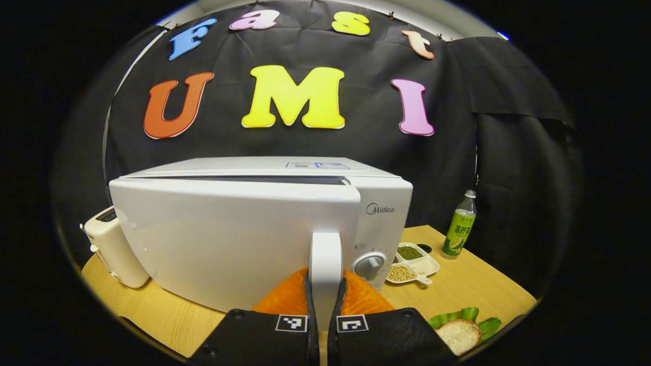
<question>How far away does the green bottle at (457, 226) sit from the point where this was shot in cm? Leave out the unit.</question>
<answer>31.7</answer>
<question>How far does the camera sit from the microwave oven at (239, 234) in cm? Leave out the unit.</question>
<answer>12.4</answer>
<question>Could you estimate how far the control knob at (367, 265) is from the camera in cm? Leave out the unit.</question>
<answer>17.3</answer>
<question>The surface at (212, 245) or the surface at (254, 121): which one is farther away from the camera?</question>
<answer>surface at (254, 121)</answer>
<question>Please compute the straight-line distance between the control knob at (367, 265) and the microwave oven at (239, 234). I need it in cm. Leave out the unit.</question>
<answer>13.8</answer>
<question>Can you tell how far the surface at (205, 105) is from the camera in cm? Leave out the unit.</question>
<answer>43.9</answer>
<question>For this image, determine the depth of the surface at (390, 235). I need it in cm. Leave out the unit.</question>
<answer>17.8</answer>
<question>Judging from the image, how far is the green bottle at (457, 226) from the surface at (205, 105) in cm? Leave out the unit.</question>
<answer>81.7</answer>
